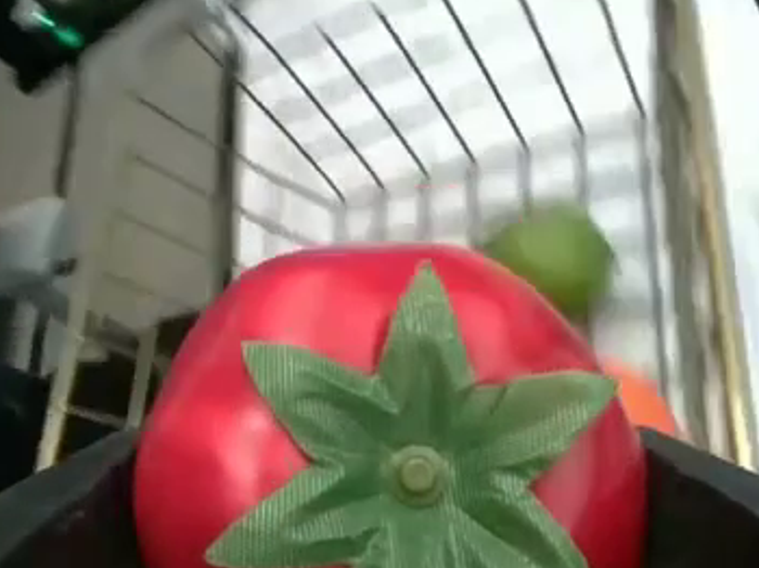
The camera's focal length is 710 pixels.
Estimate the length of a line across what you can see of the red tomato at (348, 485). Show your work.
Actual size ≈ 6.4 cm
Edges: (135, 491), (642, 479)
Size in the image = √((642 - 135)² + (491 - 479)²) = 507 px
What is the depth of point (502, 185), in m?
0.327
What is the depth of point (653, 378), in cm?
25.8
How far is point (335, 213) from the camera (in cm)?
38.9
